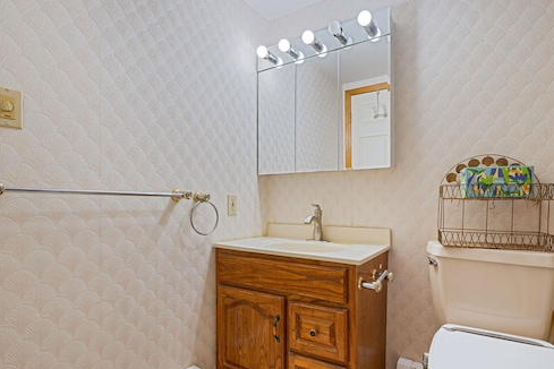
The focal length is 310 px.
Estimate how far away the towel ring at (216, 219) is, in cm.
155.2
